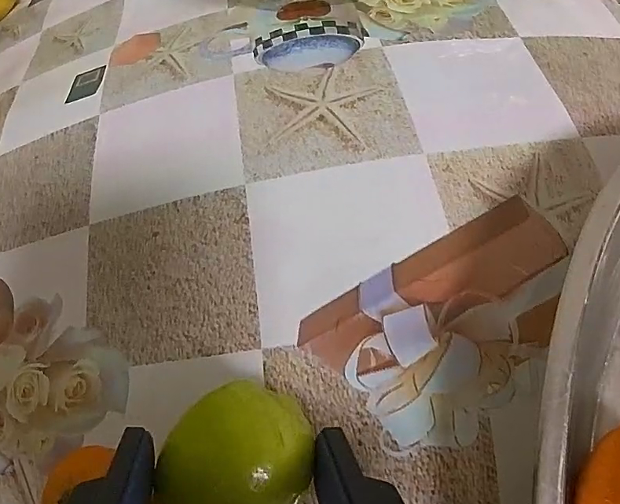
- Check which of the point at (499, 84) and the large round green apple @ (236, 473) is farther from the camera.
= point at (499, 84)
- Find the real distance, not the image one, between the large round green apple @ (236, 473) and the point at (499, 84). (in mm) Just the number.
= 176
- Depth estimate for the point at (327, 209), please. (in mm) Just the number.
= 168
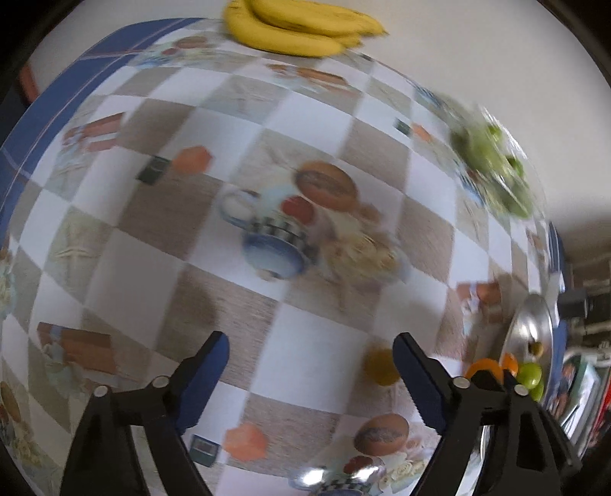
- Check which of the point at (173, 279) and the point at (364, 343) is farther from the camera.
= point at (364, 343)
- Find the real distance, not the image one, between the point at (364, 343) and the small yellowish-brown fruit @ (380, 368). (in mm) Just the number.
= 22
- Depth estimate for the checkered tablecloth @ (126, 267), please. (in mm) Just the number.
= 123
